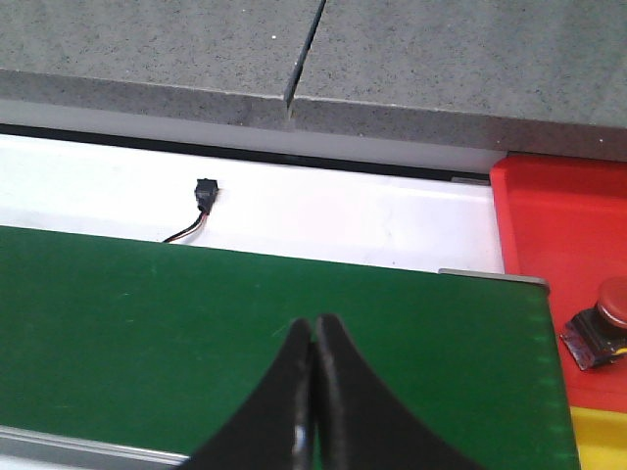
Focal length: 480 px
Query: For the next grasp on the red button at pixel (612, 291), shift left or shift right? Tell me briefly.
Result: Should be right.
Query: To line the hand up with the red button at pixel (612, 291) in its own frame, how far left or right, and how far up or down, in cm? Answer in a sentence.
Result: The gripper should go 20.7 cm right and 9.3 cm down.
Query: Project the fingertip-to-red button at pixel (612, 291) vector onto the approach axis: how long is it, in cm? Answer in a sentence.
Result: That'd be 20.6 cm.
